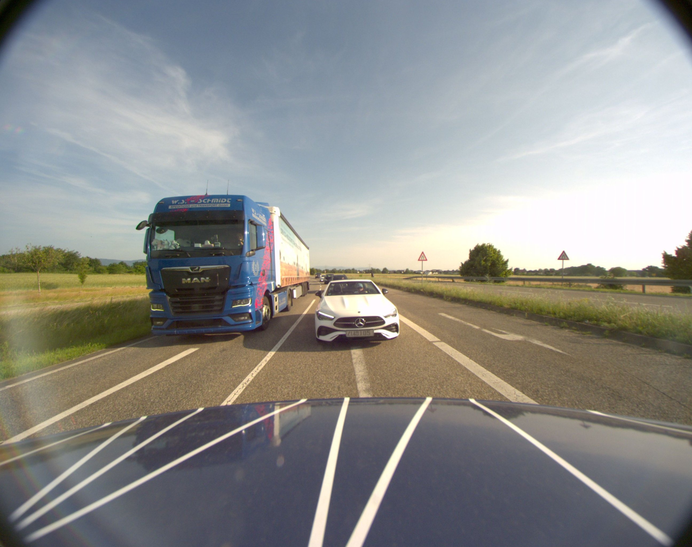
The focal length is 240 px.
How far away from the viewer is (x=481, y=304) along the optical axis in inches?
396

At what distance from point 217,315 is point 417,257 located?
15.6 metres

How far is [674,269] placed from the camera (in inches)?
702

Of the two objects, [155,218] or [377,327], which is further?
[155,218]

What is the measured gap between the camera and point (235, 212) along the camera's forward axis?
5.87m

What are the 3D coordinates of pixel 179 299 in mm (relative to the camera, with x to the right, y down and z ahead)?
(-3828, 528, 5534)

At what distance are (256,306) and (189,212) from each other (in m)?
2.71

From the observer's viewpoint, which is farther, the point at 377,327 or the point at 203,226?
the point at 203,226

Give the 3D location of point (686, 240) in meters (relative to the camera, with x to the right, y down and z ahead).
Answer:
(25.47, -2.69, 18.24)

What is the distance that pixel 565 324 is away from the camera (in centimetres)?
640

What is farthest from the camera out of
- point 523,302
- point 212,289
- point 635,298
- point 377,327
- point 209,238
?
point 635,298

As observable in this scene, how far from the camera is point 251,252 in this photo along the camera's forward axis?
618 centimetres

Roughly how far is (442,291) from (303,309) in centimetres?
804

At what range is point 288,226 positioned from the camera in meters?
10.9

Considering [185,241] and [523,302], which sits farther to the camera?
[523,302]

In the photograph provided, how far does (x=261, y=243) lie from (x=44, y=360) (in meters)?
5.85

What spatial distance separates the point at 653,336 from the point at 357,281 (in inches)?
1496

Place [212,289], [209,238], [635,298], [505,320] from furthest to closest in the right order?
[635,298] > [505,320] > [209,238] > [212,289]

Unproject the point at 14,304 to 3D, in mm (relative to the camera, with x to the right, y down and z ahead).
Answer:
(-24224, 2074, 17694)

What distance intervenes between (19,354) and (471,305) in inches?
559

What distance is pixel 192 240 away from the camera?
7.49 m

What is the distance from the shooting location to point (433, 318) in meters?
8.56

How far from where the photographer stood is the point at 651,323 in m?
5.18
